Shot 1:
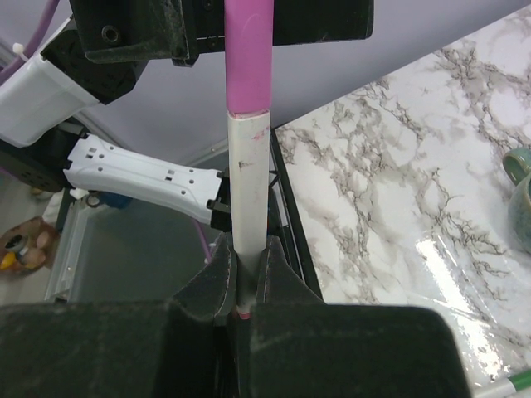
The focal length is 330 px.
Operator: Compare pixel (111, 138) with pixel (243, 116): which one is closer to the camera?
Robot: pixel (243, 116)
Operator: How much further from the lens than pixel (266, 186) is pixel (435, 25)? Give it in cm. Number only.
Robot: 49.0
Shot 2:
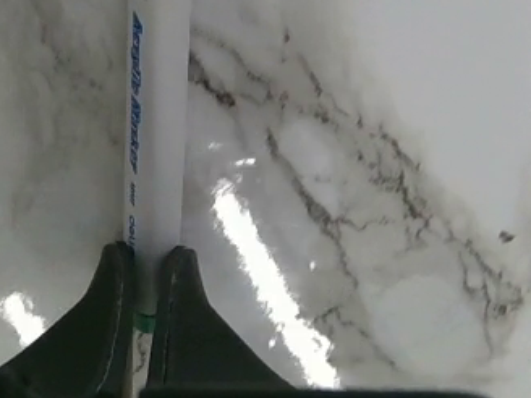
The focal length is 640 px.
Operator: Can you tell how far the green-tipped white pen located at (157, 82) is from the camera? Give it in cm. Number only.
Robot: 12.5
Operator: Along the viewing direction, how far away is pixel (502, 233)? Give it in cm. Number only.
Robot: 16.3
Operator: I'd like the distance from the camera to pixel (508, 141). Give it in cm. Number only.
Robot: 15.5
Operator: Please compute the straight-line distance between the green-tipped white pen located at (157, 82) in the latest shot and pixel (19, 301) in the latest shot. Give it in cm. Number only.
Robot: 6.3
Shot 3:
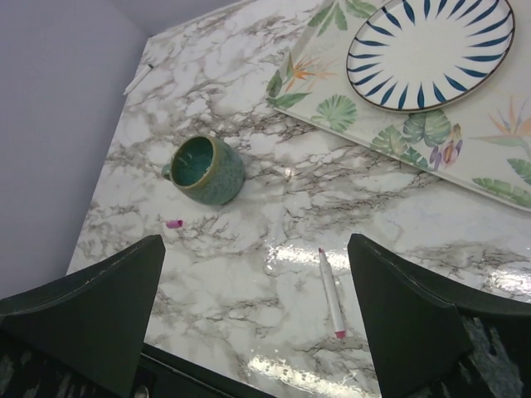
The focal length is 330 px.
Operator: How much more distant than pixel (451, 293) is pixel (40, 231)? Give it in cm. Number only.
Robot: 62.1
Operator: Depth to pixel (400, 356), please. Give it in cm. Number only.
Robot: 9.2
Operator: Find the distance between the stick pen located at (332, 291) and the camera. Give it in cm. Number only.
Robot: 40.6
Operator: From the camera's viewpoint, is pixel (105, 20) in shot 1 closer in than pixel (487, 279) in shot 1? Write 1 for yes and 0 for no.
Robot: 1
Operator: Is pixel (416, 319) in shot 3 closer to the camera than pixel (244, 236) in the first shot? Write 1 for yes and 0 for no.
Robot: 1
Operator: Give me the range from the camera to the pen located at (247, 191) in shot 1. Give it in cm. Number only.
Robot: 10.5
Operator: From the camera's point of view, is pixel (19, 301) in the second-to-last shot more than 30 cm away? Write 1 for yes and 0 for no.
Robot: 0
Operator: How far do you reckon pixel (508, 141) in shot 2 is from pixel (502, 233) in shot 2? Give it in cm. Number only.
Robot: 2.3
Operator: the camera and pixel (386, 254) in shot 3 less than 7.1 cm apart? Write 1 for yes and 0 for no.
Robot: 0
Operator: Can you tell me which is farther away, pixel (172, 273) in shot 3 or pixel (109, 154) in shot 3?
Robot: pixel (109, 154) in shot 3
